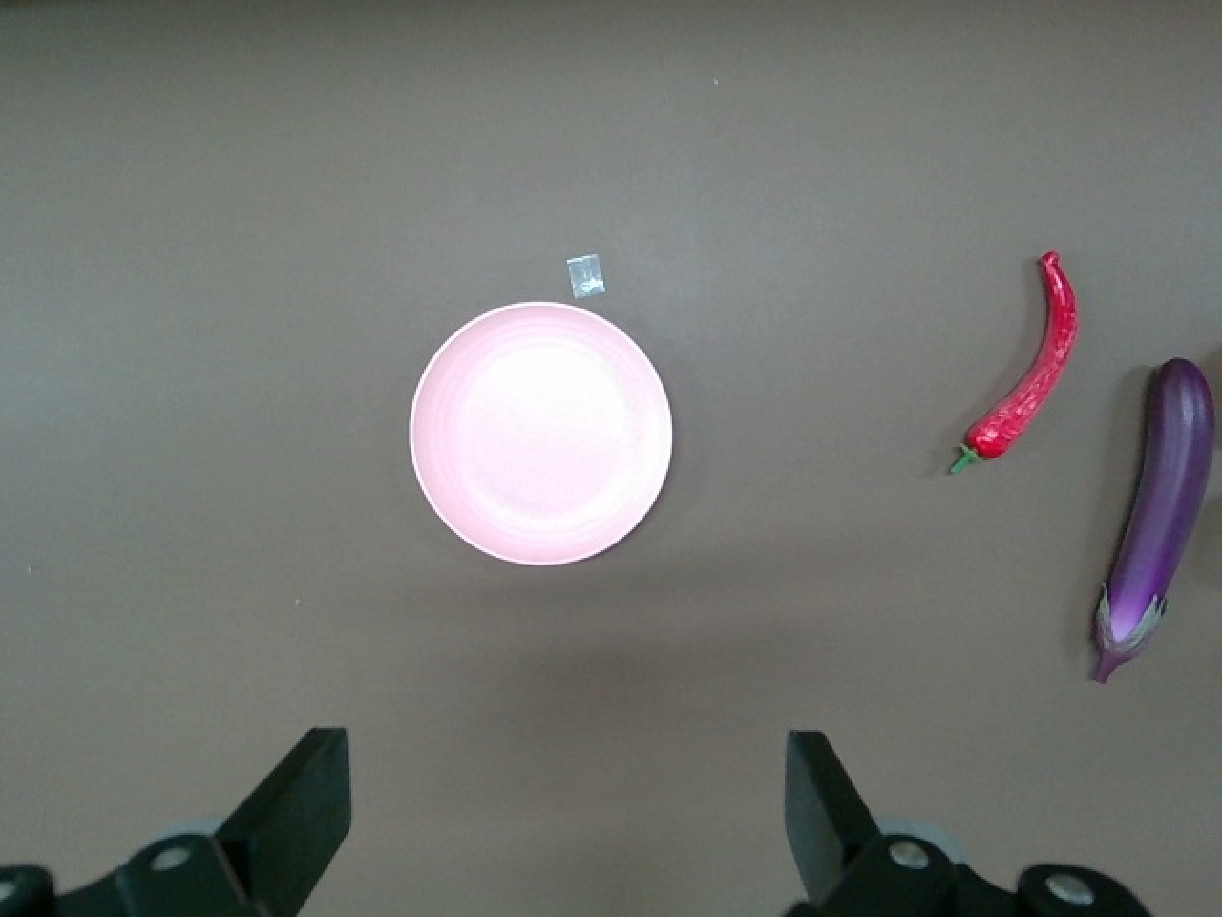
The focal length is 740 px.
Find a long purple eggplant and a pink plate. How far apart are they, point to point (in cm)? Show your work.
Long purple eggplant: at (1177, 430), depth ≈ 53.9 cm
Pink plate: at (541, 411), depth ≈ 56.6 cm
Offset in the image plane ≈ 47.0 cm
Depth offset = 56.6 - 53.9 = 2.7 cm
Total distance = sqrt(offset in the image plane^2 + depth offset^2) = sqrt(47.0^2 + 2.7^2) = 47.1 cm
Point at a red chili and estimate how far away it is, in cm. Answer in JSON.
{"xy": [1003, 425], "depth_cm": 55.2}
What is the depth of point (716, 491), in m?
0.579
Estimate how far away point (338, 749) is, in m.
0.147
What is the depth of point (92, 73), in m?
0.565
